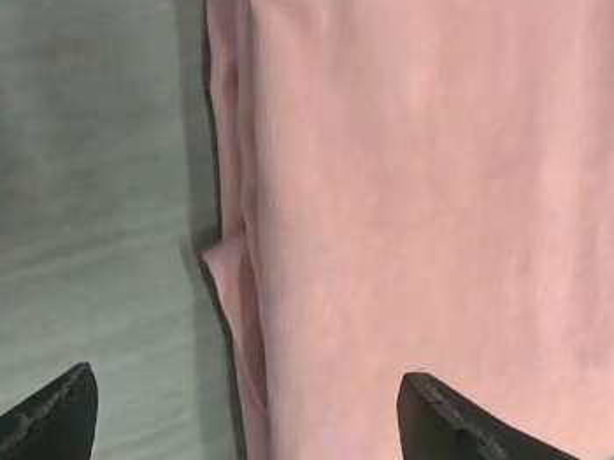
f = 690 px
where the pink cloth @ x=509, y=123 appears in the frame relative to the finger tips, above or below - above
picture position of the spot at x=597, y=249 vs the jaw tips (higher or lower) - higher
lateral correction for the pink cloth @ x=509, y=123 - right
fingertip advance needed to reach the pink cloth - 3.7 inches
